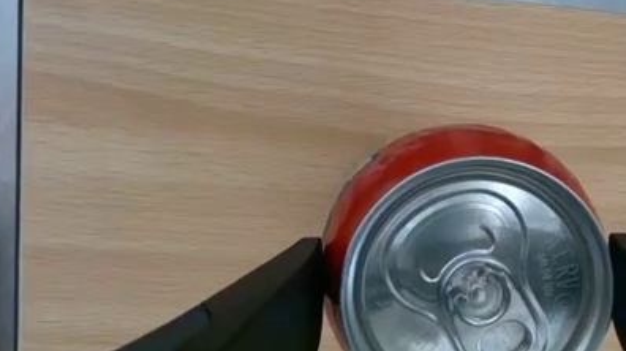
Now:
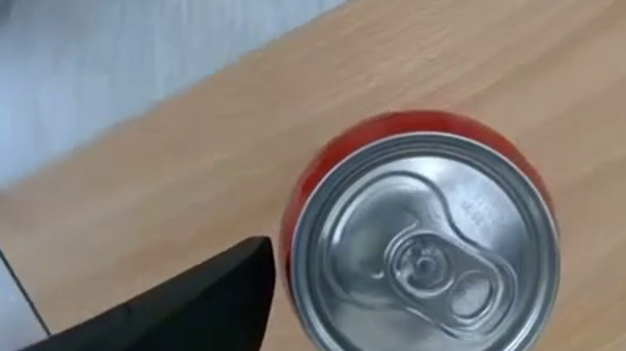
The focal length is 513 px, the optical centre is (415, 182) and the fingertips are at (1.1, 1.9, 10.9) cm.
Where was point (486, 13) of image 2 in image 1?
[590, 85]
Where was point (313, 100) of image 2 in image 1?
[395, 62]
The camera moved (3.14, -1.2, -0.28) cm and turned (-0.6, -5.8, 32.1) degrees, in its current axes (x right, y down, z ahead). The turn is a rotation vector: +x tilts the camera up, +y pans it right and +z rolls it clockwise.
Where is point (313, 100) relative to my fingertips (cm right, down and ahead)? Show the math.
In image 1: (395, 62)
Lens distortion: small
Without the rotation = (395, 62) rotated by (0.6, 5.8, -32.1) degrees = (382, 72)
Disparity in x = 382 - 313 = 69 px
Pixels from centre = 382 - 415 = -33 px
Depth = (focal length × move right - pixels from centre × move ahead) / disparity = (513 × 3.14 - (-33) × (-0.28)) / 69 = (1610.82 - 9.24) / 69 = 1601.58 / 69 = 23.2 cm
Right of the camera = (x - centre x) × depth / focal length = (313 - 415) × 23.2 / 513 = -4.6 cm
Down from the camera = (y - centre y) × depth / focal length = (100 - 182) × 23.2 / 513 = -3.7 cm
Offset = (right, down, depth) - fingertips = (-4.6, -3.7, 23.2) - (1.1, 1.9, 10.9) = (-5.7, -5.6, 12.3) cm
Would the fingertips close on that exact spot? no
